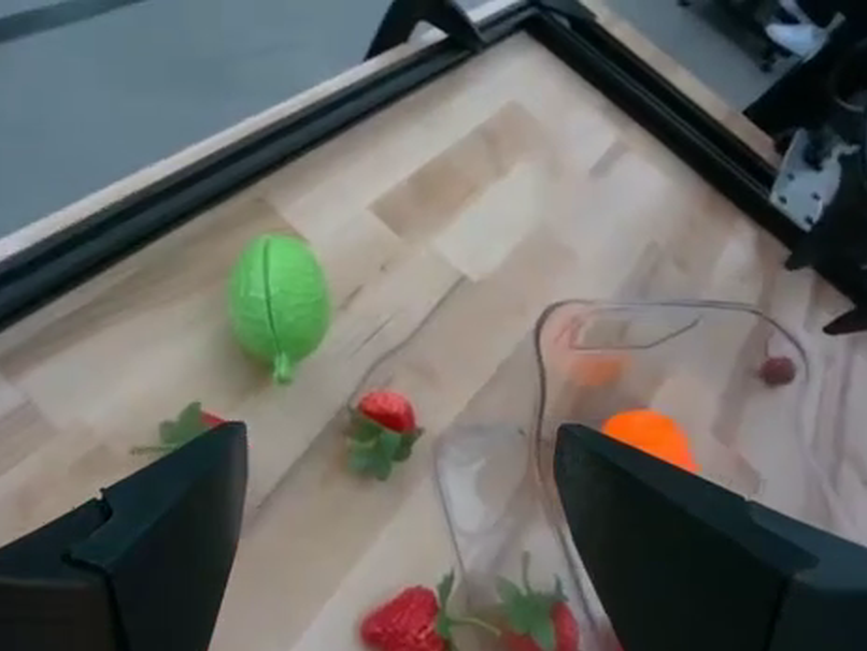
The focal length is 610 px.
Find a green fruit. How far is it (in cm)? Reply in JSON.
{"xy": [279, 302], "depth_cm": 27.6}
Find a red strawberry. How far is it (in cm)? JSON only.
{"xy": [408, 625], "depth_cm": 24.1}
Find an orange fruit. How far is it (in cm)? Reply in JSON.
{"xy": [639, 429], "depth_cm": 32.6}
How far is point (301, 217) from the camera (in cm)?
36.4
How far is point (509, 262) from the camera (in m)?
0.411
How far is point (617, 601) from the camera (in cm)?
8.7
